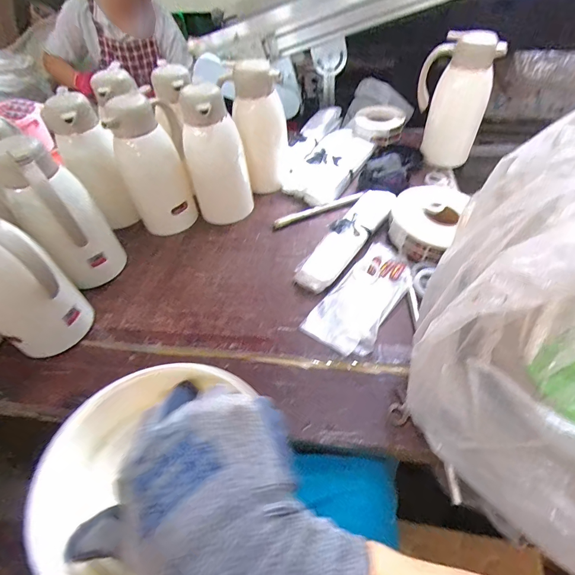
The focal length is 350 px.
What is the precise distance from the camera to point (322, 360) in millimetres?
585

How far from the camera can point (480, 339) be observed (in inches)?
15.52

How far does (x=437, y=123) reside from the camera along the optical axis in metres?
0.89

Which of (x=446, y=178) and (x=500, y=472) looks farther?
(x=446, y=178)

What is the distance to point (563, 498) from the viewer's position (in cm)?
31.1

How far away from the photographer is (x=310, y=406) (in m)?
0.54

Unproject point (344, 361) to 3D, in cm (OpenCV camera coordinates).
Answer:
(9.5, 12.4, 58.2)

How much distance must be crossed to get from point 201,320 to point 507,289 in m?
0.49

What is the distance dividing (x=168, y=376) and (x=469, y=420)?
0.31m

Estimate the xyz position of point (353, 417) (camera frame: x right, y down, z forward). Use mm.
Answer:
(101, 197, 527)

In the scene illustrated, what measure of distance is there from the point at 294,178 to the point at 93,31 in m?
0.89

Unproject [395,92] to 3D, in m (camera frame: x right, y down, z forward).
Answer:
(0.565, -1.023, 1.820)

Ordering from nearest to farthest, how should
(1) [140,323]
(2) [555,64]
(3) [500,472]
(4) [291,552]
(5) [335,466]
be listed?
1. (4) [291,552]
2. (3) [500,472]
3. (5) [335,466]
4. (1) [140,323]
5. (2) [555,64]

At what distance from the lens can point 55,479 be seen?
0.22 m

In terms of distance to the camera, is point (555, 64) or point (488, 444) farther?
point (555, 64)

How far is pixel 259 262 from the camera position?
733mm

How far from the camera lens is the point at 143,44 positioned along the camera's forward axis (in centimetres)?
121.9

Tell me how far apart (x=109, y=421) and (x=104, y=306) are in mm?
460

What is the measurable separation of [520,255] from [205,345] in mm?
483

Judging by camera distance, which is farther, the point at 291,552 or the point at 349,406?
the point at 349,406

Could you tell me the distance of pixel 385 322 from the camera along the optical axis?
2.034 feet

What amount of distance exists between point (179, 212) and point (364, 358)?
513mm

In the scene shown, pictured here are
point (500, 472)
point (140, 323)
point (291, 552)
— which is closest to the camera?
point (291, 552)
